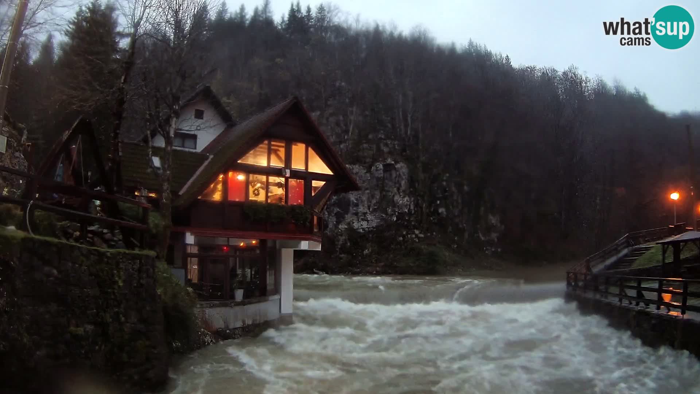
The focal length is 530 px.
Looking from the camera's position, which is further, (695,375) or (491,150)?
(491,150)

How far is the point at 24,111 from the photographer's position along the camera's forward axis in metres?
34.3

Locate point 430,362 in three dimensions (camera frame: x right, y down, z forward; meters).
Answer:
(2.29, 4.72, 15.24)

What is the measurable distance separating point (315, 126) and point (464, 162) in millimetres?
51920

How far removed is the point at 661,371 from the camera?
1345 cm

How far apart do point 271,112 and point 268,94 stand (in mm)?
58993

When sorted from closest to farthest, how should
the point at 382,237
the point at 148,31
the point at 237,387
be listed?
the point at 237,387, the point at 148,31, the point at 382,237

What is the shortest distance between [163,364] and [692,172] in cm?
3478

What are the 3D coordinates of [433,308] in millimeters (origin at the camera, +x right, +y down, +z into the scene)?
(4023, 5338, 25641)

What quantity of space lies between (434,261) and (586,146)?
3978cm

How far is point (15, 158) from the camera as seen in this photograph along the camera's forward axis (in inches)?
851

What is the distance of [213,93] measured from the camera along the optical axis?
79.5 ft

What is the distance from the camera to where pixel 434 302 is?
27281 millimetres

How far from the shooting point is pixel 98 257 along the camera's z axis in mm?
10312

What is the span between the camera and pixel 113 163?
1584 cm

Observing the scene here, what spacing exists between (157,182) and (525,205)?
5855 cm

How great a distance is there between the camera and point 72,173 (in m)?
13.6

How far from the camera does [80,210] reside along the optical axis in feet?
40.9

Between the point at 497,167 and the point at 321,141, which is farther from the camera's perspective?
the point at 497,167

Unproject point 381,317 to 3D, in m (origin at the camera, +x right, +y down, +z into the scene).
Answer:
(1.34, 5.13, 22.62)

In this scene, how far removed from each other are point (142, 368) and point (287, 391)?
3178 mm

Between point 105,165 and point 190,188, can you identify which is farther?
point 105,165

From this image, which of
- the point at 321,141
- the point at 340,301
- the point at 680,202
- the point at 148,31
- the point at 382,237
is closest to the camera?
the point at 148,31
